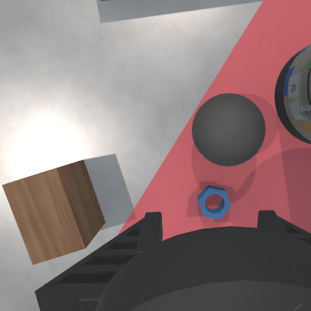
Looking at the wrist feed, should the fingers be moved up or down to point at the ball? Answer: up
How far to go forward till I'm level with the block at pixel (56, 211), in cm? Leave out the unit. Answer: 1.0
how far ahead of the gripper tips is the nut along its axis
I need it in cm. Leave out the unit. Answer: 4.4
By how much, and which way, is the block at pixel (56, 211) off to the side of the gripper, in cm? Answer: left: 7.9
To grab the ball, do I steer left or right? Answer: right
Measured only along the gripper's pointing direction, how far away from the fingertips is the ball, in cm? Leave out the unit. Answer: 2.3
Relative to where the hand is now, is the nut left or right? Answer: right
